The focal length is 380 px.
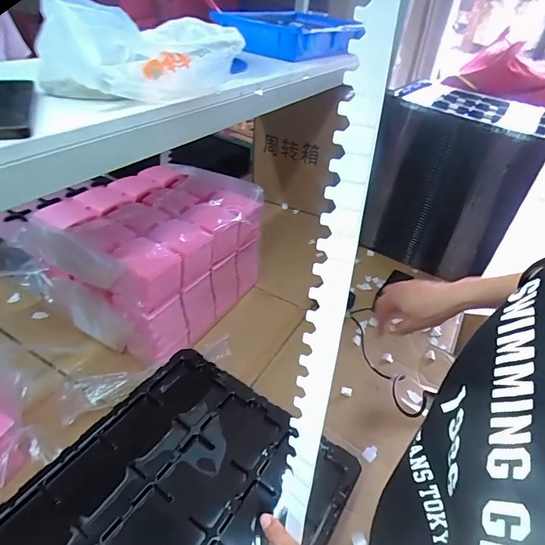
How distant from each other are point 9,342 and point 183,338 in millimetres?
320

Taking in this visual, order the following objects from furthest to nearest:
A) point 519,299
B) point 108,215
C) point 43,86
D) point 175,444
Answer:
1. point 108,215
2. point 175,444
3. point 43,86
4. point 519,299

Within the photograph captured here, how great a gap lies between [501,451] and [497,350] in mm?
66

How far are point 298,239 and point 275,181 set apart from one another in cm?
22.5

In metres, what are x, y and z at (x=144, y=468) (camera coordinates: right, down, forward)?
(-0.167, 0.257, 0.518)

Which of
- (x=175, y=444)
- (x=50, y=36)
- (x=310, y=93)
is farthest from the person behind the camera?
(x=310, y=93)

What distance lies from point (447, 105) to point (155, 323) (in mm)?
788

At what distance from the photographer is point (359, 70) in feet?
0.85

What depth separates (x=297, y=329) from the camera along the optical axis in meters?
0.81

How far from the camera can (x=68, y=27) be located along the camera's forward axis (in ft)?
1.29

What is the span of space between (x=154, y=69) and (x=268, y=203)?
0.73m

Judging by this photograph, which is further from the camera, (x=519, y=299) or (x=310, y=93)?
(x=310, y=93)

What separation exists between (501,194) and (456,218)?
4.19 inches

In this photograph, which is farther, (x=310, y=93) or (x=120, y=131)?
(x=310, y=93)

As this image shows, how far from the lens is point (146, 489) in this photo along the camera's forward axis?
0.50 m

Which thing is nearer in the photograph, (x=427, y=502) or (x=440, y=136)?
(x=427, y=502)

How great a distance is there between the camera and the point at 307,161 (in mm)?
1067

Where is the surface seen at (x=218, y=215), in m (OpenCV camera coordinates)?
(-0.101, -0.106, 0.715)

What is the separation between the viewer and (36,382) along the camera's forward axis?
0.62 metres

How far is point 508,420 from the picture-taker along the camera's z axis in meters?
0.22

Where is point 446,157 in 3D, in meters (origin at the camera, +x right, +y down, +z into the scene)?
(0.390, -0.258, 0.844)

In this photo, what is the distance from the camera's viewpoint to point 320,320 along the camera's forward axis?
31.1 centimetres

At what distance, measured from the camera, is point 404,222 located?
92.2 cm
